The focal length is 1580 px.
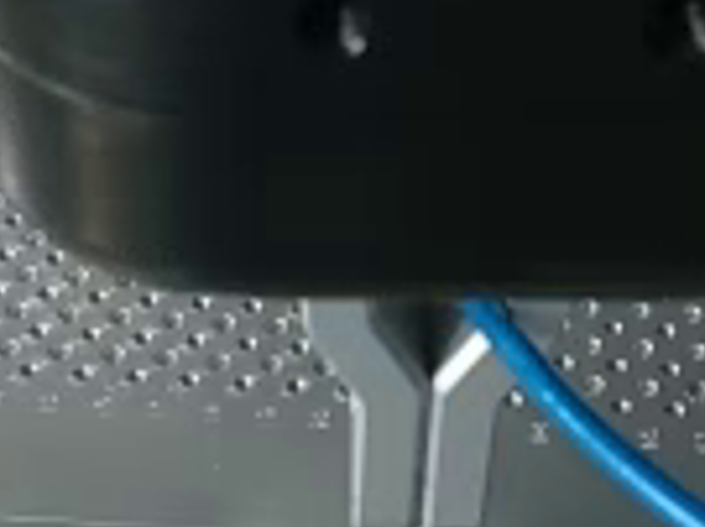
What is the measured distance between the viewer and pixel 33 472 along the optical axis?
550mm

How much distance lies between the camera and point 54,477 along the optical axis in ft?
1.801

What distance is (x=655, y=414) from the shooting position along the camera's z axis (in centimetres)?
58.2

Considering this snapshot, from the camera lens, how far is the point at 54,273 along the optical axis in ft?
2.041

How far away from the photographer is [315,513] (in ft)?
1.781

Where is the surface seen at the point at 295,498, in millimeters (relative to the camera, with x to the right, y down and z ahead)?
(-20, 82, 547)

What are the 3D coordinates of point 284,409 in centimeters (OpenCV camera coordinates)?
(-2.5, 5.3, 57.6)

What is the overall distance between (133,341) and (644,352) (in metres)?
0.194

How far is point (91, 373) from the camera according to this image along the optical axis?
585 millimetres

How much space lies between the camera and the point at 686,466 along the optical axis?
565 millimetres

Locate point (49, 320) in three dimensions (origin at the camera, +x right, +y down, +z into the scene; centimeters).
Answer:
(-11.6, 2.2, 60.3)

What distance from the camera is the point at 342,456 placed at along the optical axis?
0.561m

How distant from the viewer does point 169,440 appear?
0.563 metres
